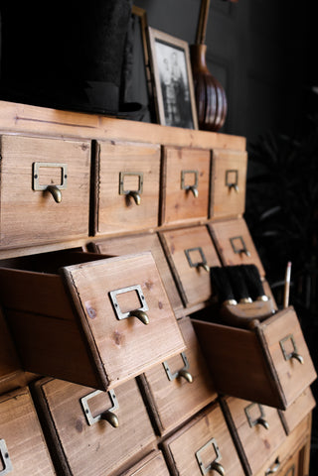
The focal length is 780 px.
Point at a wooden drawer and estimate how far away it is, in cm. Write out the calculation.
Position in the image: (179, 384)
Edge pixels: (162, 434), (189, 317)
Apparent size = sqrt((189 - 162)**2 + (434 - 317)**2) = 120 px
Real size ~ 19.8 cm
Depth = focal length * real size / apparent size = 780 * 19.8 / 120 = 128.7 cm
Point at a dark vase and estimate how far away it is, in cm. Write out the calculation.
Position in the image: (207, 92)
Edge pixels: (196, 45), (216, 130)
Apparent size = sqrt((216 - 196)**2 + (130 - 45)**2) = 87 px
Real size ~ 17.8 cm
Depth = focal length * real size / apparent size = 780 * 17.8 / 87 = 159.6 cm
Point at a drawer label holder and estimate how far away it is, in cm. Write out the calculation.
Position in the image: (130, 312)
Edge pixels: (110, 291), (148, 318)
Apparent size = sqrt((148 - 110)**2 + (318 - 291)**2) = 47 px
Real size ~ 6.2 cm
Depth = focal length * real size / apparent size = 780 * 6.2 / 47 = 102.9 cm
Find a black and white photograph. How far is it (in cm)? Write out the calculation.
Position in the image: (172, 80)
Edge pixels: (162, 32), (181, 126)
Apparent size = sqrt((181 - 162)**2 + (126 - 32)**2) = 96 px
Real size ~ 18.3 cm
Depth = focal length * real size / apparent size = 780 * 18.3 / 96 = 148.7 cm
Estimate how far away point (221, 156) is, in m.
1.524
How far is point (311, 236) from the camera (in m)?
1.973
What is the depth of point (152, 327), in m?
1.056
